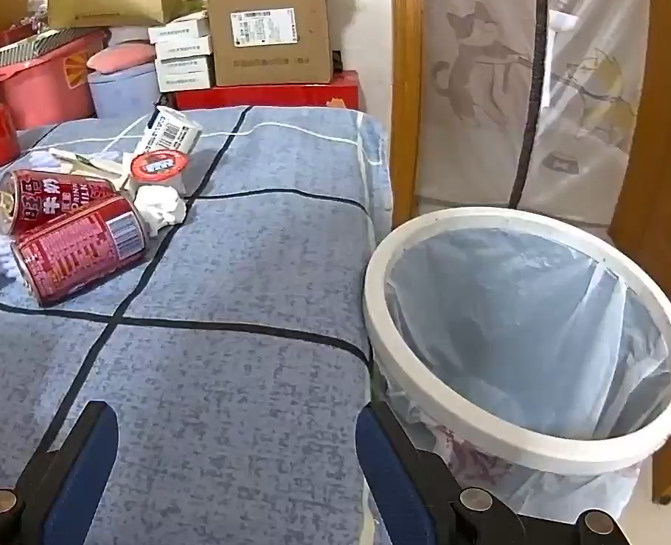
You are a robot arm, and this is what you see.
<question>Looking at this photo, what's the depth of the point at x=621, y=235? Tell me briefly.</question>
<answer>The depth is 1.33 metres.</answer>
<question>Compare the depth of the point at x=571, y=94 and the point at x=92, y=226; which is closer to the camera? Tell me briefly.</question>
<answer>That's the point at x=92, y=226.</answer>
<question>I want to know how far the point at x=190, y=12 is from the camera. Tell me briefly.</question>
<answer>Its depth is about 0.83 metres.</answer>
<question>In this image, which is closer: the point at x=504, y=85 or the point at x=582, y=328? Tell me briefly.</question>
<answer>That would be the point at x=582, y=328.</answer>
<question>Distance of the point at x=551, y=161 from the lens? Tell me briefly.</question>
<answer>The point at x=551, y=161 sits about 1.36 metres away.</answer>
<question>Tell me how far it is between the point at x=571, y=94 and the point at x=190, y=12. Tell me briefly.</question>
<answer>It comes to 1.12 metres.</answer>
